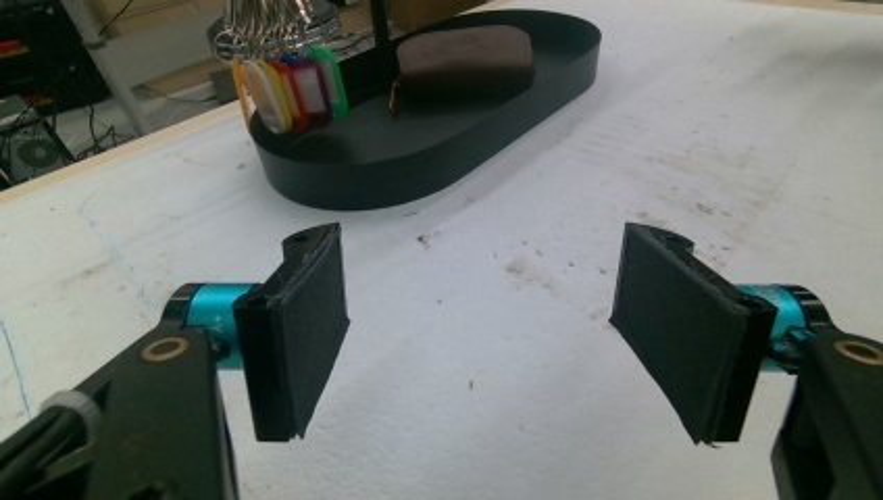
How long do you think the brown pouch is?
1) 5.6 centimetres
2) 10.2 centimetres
2
